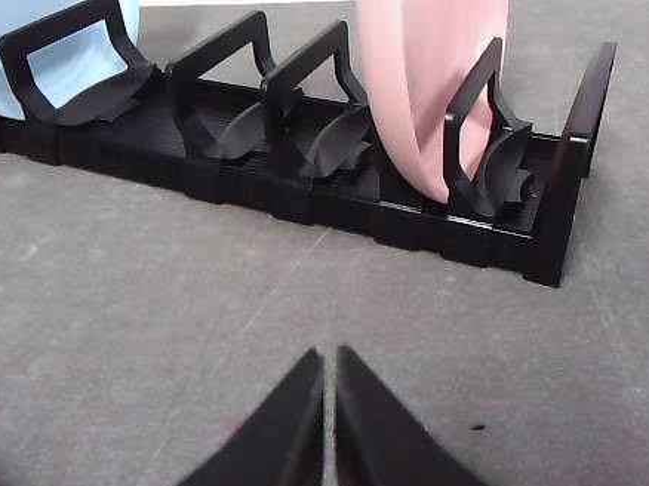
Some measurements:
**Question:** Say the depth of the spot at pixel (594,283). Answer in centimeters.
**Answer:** approx. 31.8 cm

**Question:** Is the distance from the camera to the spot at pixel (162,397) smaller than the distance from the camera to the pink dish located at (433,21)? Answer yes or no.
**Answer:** yes

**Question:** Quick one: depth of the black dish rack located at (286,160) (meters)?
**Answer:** approx. 0.359 m

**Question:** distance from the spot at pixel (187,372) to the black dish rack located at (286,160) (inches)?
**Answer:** approx. 5.1 in

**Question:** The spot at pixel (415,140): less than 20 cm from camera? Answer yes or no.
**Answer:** no

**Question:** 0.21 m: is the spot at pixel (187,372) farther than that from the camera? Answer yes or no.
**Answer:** yes

